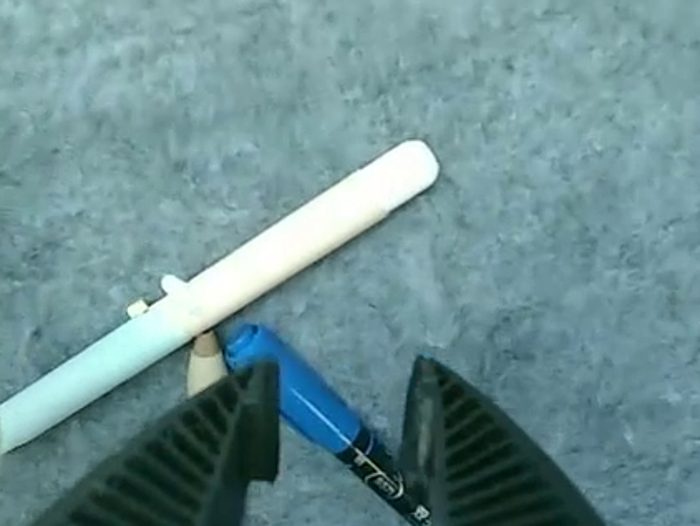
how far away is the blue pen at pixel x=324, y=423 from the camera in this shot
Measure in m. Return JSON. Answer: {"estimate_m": 0.189}
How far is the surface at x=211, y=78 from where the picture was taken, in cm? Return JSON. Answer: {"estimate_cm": 16.2}
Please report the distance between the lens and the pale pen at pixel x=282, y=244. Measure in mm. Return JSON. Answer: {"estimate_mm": 170}
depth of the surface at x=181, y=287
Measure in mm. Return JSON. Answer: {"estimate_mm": 176}
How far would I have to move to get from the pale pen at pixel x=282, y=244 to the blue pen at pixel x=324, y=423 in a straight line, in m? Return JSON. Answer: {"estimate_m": 0.050}
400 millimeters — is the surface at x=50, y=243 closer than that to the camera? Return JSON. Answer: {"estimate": true}
